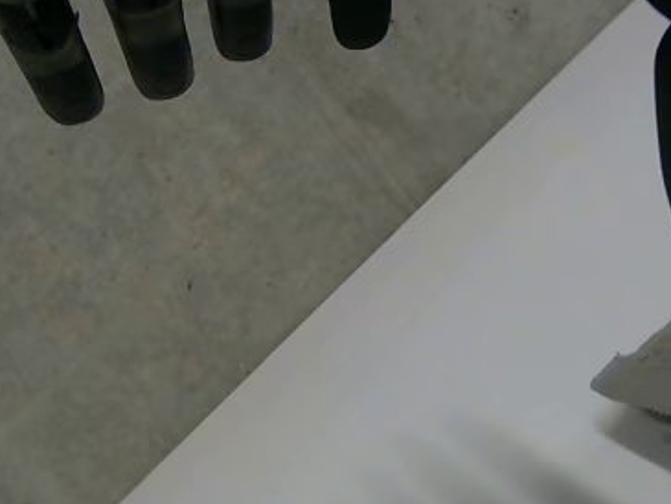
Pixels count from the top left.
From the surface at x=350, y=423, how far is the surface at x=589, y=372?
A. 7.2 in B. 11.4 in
A
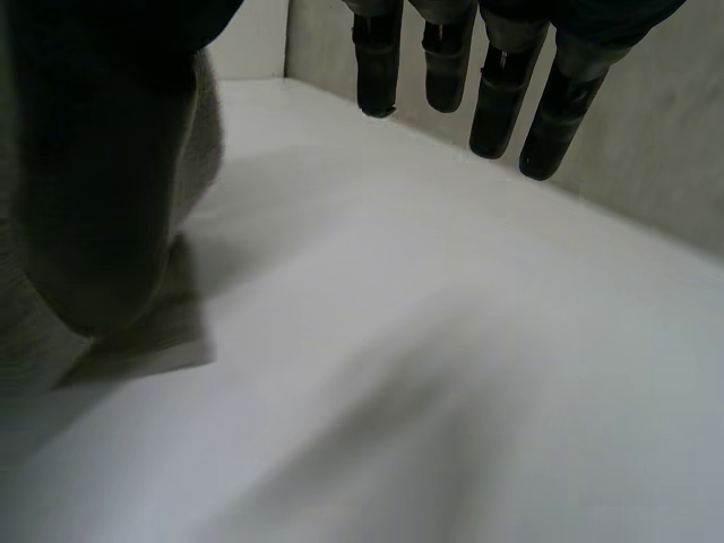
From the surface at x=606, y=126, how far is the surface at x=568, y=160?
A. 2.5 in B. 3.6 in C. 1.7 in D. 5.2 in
A
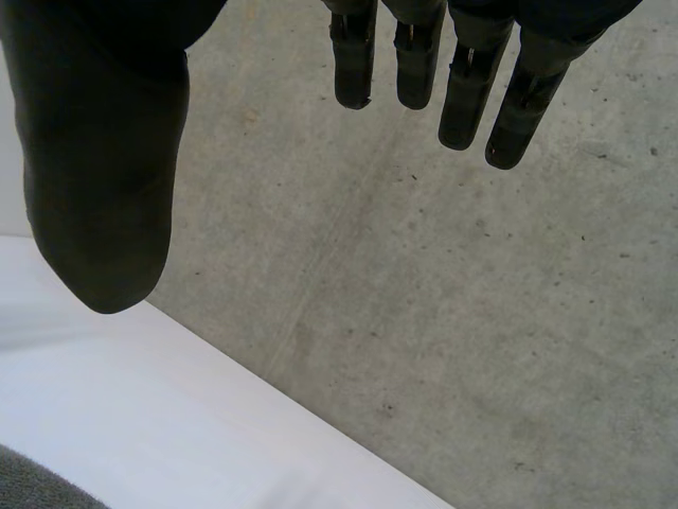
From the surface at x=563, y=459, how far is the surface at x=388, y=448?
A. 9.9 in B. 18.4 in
A
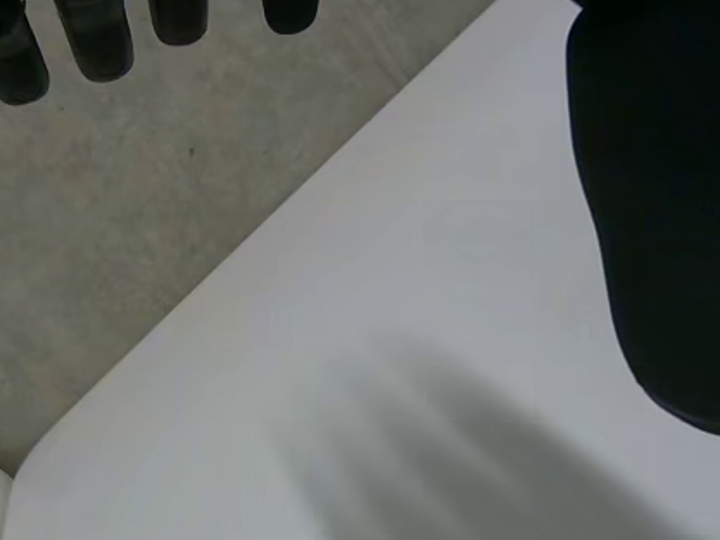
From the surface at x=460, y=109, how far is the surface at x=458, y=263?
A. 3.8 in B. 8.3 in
B
